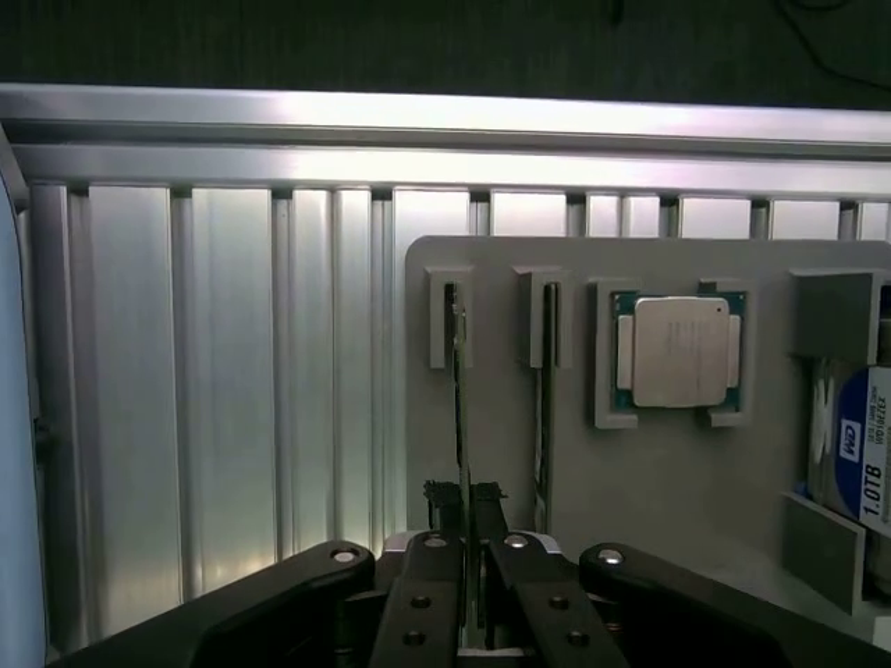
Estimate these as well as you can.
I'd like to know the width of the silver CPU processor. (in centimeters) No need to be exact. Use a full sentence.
The physical width of the silver CPU processor comes out to 5 centimetres.
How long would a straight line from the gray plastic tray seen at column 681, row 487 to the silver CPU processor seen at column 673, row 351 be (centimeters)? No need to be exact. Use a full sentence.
Measured in 3D, the distance from the gray plastic tray seen at column 681, row 487 to the silver CPU processor seen at column 673, row 351 is 6 centimetres.
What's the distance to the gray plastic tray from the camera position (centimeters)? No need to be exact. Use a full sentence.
The camera sees the gray plastic tray at a depth of 23 centimetres.
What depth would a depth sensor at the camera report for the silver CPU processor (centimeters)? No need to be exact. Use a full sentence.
The distance between the lens and the silver CPU processor is 21 centimetres.
